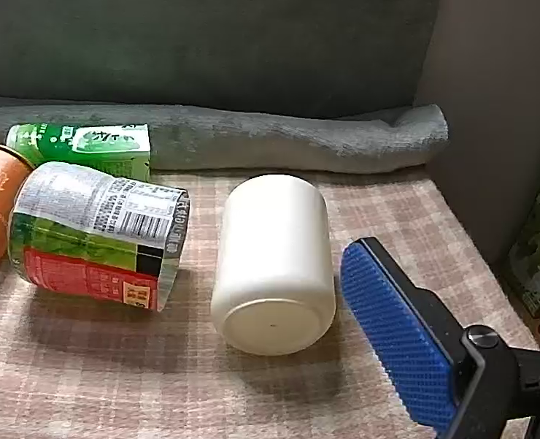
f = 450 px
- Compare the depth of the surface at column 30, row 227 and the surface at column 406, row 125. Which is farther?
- For the surface at column 30, row 227 versus the surface at column 406, row 125, the deeper object is the surface at column 406, row 125.
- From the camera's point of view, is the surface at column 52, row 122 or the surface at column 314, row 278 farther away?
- Ranking the surface at column 314, row 278 and the surface at column 52, row 122 by depth, the farther comes out as the surface at column 52, row 122.
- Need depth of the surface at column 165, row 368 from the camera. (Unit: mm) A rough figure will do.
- The range from the camera to the surface at column 165, row 368 is 254 mm.
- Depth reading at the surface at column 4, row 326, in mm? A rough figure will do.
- The camera's distance to the surface at column 4, row 326 comes out to 249 mm.
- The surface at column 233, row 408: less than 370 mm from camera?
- Yes
